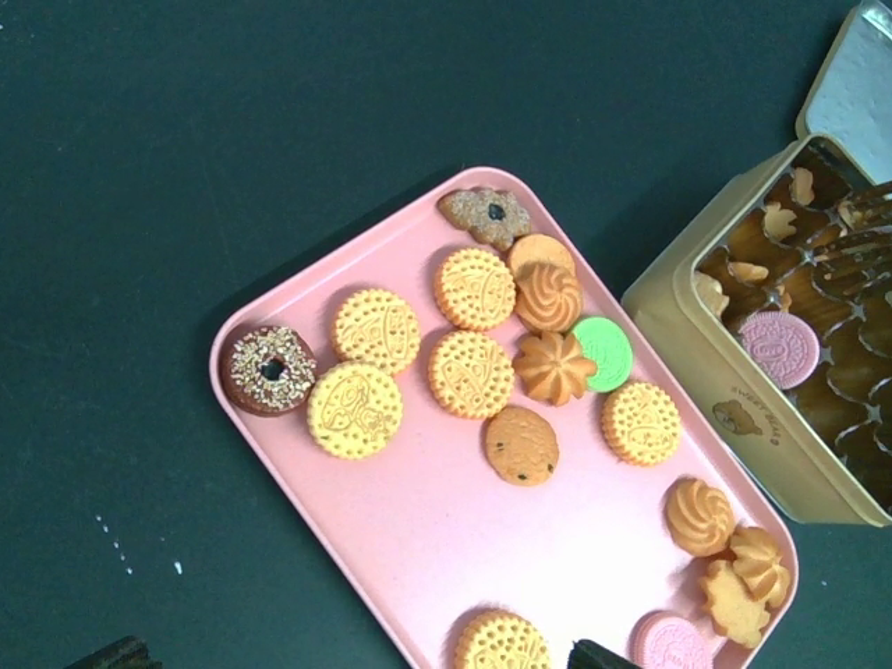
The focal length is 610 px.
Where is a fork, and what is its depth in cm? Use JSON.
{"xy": [877, 258], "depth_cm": 36.7}
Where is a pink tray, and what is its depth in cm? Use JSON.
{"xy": [450, 542], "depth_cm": 30.2}
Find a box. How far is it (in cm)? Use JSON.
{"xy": [832, 459], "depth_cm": 31.1}
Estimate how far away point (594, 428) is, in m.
0.341
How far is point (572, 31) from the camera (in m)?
0.423
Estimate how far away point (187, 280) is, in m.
0.303
